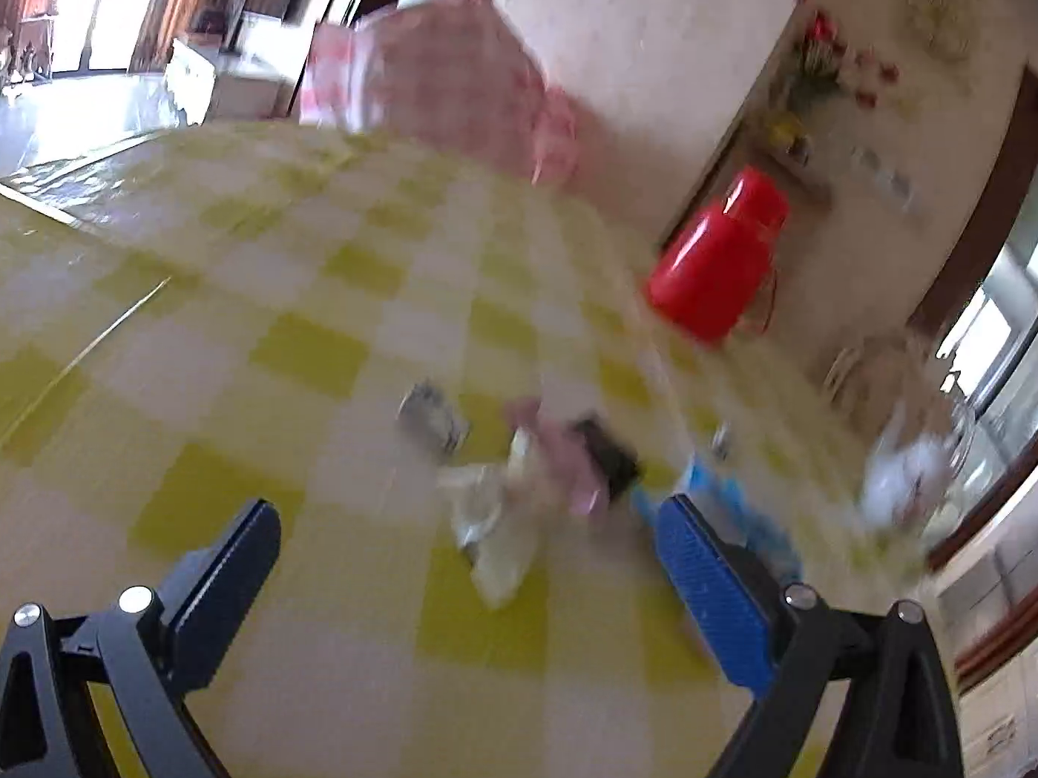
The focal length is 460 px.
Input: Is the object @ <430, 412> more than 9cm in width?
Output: no
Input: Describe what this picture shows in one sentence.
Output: A gripper with blue pads is held over a table with a yellow and white checked cloth, where several small crumpled wrappers lie in front of a red container.
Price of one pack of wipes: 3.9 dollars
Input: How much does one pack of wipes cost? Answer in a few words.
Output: 3.9 dollars
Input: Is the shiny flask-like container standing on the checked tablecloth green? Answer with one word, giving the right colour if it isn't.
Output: Red
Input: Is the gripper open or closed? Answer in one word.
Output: Open
